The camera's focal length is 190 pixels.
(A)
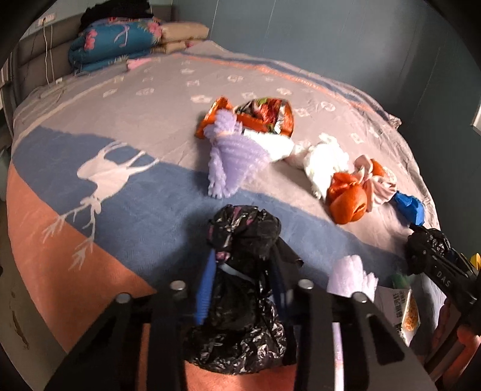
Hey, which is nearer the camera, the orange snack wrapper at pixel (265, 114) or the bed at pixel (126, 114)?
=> orange snack wrapper
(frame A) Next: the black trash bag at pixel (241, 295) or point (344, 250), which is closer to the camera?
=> black trash bag at pixel (241, 295)
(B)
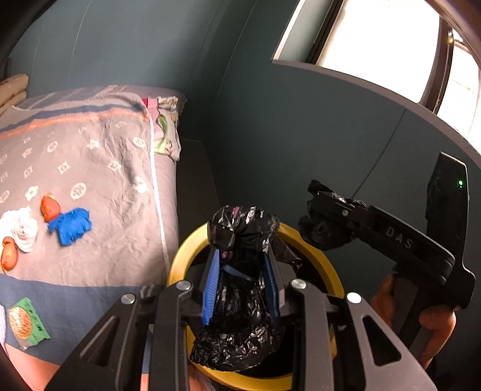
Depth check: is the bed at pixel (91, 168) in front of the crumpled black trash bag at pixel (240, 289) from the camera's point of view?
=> No
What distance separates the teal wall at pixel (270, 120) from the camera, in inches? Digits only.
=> 26.5
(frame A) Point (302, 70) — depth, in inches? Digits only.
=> 26.0
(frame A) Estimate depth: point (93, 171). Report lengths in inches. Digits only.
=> 6.4
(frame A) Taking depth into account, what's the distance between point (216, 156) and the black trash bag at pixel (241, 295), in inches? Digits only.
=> 5.0
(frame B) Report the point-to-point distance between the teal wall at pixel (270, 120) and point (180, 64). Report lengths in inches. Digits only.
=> 44.0
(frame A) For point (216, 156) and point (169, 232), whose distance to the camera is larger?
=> point (216, 156)
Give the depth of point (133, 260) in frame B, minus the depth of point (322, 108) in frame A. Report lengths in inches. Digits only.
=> -7.0
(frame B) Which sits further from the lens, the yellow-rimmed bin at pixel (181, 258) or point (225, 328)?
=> yellow-rimmed bin at pixel (181, 258)
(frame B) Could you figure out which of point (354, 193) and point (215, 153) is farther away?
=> point (215, 153)
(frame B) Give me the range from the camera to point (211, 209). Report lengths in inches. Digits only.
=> 42.3
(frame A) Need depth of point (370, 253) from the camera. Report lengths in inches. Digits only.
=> 6.6
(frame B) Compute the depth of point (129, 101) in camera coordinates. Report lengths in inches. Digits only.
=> 23.6
